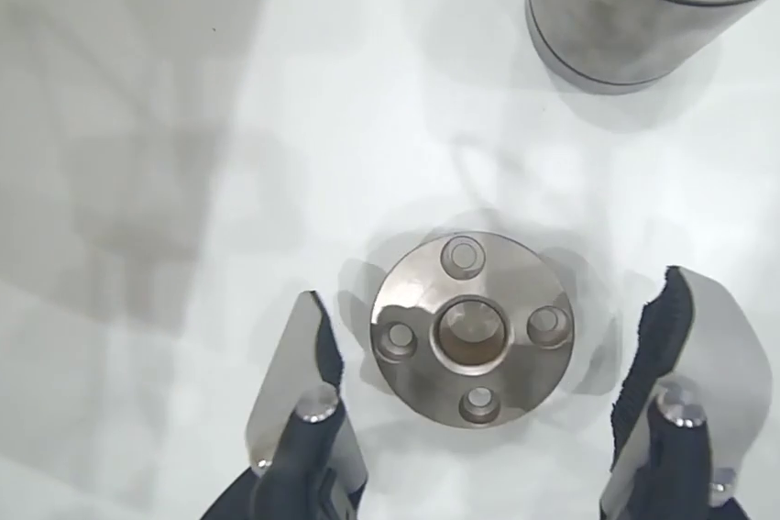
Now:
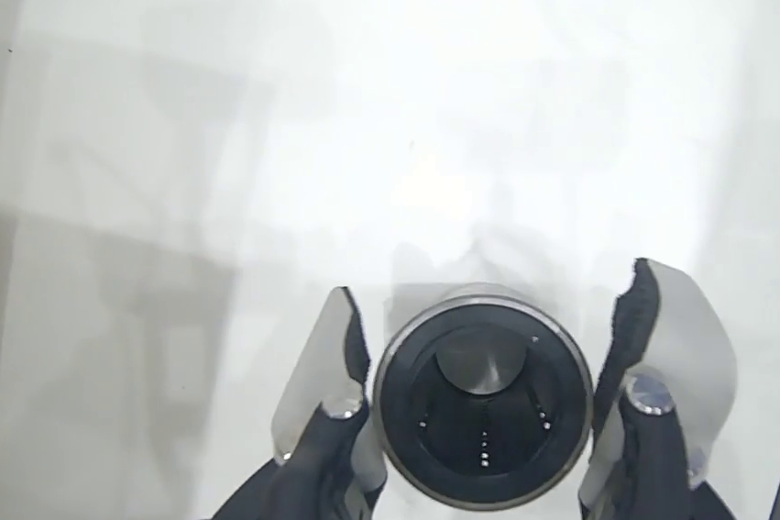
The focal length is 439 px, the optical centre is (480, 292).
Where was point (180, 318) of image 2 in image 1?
out of view
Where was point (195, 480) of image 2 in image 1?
[216, 158]
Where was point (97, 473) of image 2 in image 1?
[89, 147]
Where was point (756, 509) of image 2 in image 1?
out of view
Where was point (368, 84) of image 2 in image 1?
out of view
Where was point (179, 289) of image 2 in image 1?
out of view
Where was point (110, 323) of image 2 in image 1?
out of view
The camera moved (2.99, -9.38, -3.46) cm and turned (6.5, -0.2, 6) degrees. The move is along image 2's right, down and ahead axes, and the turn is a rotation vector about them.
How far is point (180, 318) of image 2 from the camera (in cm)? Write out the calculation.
In image 1: out of view, so can't triangulate
Estimated depth ≈ 16.8 cm
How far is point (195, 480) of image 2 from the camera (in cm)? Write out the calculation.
In image 1: (216, 158)
Lens distortion: small
Without the rotation = (216, 158) rotated by (-6.5, 0.2, -6) degrees = (215, 238)
Shift in y = 238 - 480 = -242 px
Pixels from centre = 238 - 292 = -54 px
Depth = (focal length · move down - pixels from centre · move ahead) / shift = (439 · (-9.38) - (-54) · (-3.46)) / (-242) = (-4117.82 - 186.84) / (-242) = -4304.66 / (-242) = 17.8 cm
